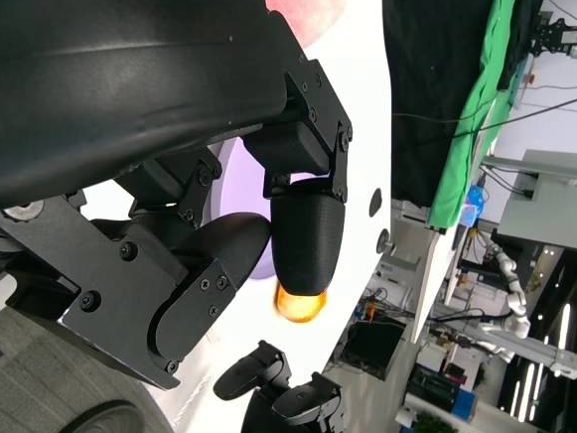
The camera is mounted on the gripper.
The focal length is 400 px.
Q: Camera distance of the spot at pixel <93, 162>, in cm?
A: 6.1 centimetres.
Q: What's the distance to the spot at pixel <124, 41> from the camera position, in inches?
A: 2.4 inches.
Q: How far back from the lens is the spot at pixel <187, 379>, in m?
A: 0.386 metres.
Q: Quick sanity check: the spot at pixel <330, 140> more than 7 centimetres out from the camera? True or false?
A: True.
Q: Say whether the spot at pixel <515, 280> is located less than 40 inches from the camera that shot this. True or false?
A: False.
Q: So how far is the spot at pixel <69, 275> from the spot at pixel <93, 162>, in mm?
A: 25 millimetres.
